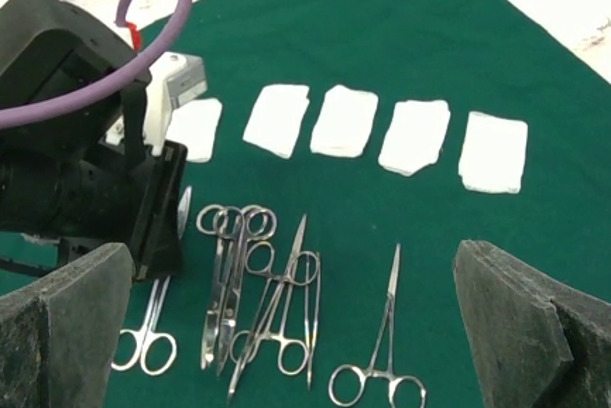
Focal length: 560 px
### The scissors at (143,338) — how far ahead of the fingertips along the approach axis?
10.2 cm more.

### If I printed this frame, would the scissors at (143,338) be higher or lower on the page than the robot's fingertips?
In the frame, the scissors at (143,338) appears lower than the robot's fingertips.

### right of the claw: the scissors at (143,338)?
no

